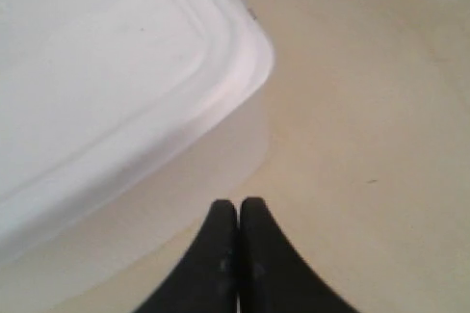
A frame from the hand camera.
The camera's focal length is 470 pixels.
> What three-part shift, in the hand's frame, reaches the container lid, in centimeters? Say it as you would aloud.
left seven centimetres; up two centimetres; forward thirteen centimetres
